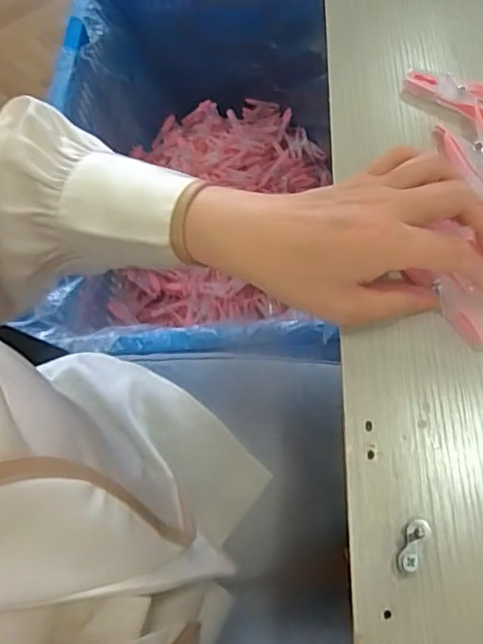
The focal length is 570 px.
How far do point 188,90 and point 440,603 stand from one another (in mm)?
1013

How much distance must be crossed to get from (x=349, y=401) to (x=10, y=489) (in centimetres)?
15.9

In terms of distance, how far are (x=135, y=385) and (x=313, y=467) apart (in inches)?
6.35

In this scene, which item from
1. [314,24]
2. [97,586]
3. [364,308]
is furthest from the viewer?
[314,24]

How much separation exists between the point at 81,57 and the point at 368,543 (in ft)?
2.765

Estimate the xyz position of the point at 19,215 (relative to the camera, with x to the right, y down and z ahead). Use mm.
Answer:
(-118, -64, 350)

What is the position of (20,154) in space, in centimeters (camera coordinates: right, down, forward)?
(-12.0, -9.9, 34.7)

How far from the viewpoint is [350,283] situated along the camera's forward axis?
0.962ft

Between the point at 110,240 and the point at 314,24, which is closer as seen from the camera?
the point at 110,240

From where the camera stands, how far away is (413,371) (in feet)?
1.047

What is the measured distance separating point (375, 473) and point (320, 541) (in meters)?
0.203

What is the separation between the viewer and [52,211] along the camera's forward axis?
13.86 inches

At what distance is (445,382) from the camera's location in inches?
12.37

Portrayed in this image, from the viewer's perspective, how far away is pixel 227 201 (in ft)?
1.060

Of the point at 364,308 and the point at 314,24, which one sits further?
the point at 314,24

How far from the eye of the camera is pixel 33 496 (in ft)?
0.820

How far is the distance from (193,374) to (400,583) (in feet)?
0.955

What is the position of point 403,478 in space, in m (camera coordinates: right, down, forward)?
(0.087, 0.079, 0.303)

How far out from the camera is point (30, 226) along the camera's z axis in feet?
1.164

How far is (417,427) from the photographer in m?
0.310

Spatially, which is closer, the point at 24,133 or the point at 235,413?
the point at 24,133

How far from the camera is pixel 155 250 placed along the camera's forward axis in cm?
33.9

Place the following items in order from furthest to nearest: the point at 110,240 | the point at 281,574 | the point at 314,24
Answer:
the point at 314,24, the point at 281,574, the point at 110,240
